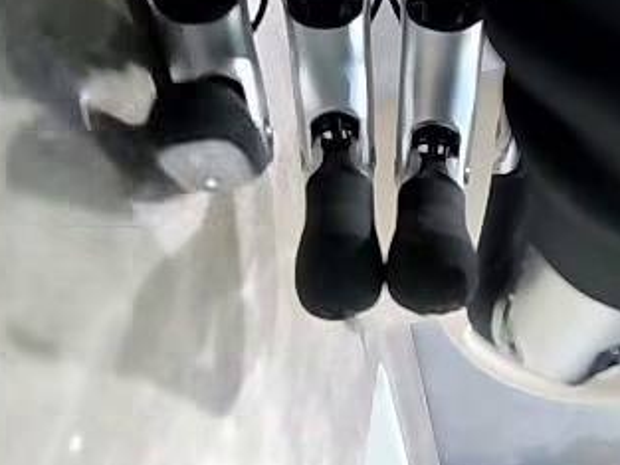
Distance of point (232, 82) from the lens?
Estimated at 0.109 m.
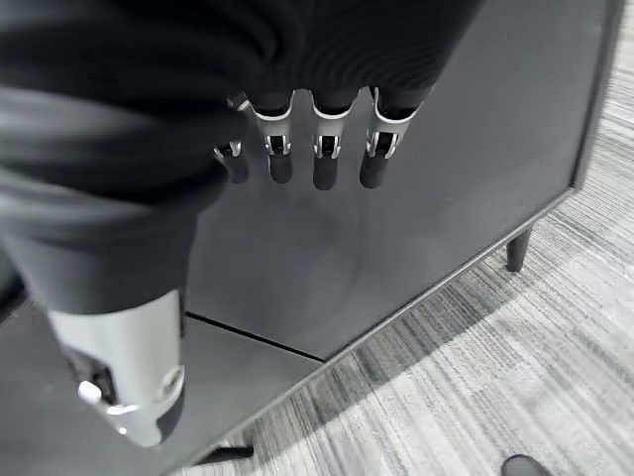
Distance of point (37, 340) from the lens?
Estimated at 0.219 m.
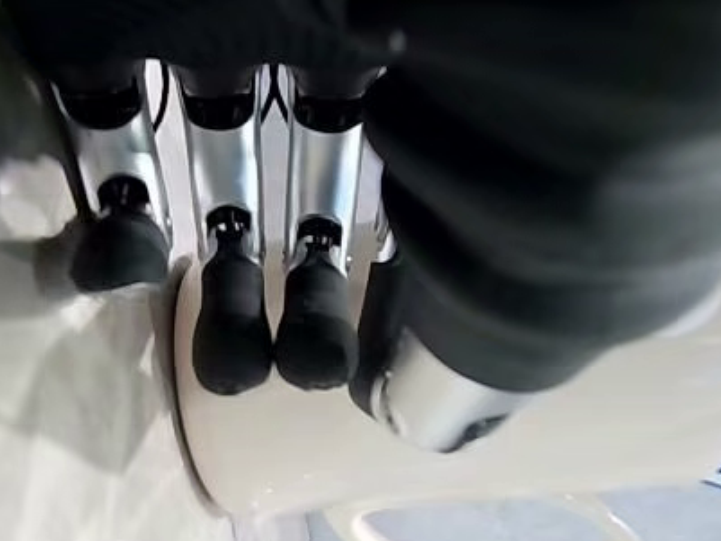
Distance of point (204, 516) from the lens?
Estimated at 0.160 m.
